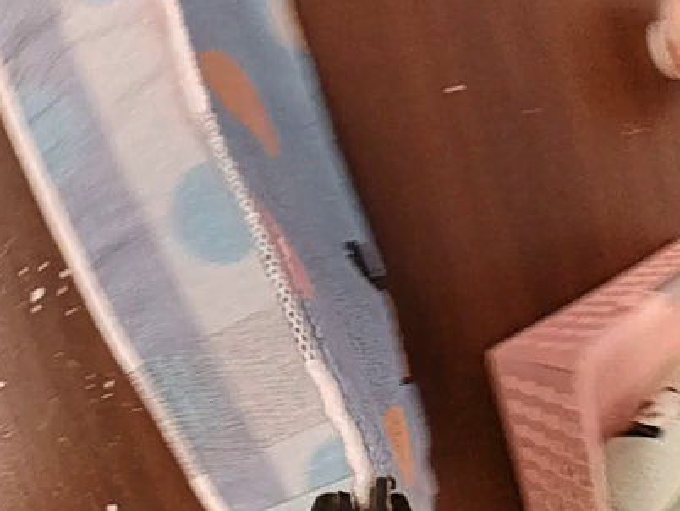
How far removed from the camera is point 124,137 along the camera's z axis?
0.234 metres

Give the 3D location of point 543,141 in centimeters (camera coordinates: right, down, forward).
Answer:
(11.9, -6.5, 31.5)

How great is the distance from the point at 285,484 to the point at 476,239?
15.8cm

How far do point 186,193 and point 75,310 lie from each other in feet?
0.233

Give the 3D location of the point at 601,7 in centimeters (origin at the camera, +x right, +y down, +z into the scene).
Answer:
(17.8, -16.6, 33.7)

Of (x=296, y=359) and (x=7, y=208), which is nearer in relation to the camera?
(x=7, y=208)

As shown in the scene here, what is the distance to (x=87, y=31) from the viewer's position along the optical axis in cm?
22.6

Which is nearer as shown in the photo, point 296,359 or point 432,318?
point 296,359

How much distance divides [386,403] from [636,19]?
0.317m

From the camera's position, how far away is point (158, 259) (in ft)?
0.789

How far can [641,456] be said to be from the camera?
0.925 ft

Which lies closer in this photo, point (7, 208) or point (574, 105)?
point (7, 208)

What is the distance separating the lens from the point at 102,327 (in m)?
0.232

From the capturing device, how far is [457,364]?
0.294 meters

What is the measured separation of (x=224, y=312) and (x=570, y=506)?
0.647ft

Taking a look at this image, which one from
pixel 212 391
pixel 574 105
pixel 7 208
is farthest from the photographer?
pixel 574 105

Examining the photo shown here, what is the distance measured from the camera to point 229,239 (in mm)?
251

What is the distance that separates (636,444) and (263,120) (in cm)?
26.9

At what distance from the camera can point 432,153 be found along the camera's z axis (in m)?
0.288

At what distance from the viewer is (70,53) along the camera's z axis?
0.224m

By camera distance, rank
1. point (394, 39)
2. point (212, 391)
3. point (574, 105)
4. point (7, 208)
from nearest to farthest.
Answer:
point (7, 208), point (212, 391), point (394, 39), point (574, 105)

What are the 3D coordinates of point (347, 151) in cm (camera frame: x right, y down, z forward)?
(0.4, -5.0, 27.1)

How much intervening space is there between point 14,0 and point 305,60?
0.467 feet
